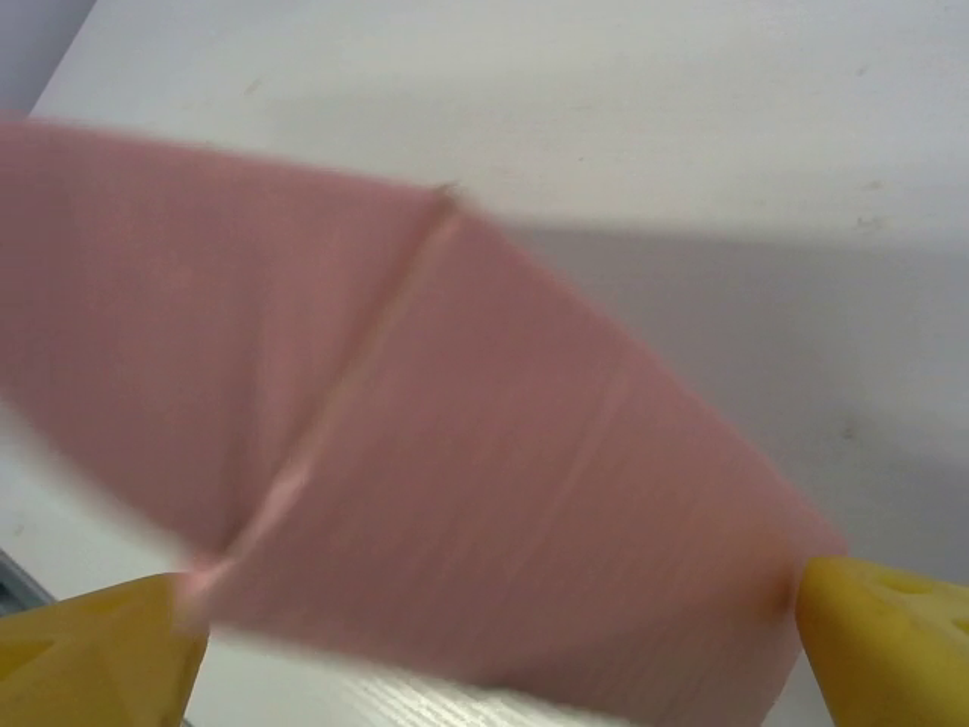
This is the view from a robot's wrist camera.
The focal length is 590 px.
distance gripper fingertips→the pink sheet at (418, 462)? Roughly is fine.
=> 3 centimetres
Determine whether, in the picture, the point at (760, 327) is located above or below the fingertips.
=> above
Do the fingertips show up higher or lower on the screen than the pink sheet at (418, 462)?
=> lower
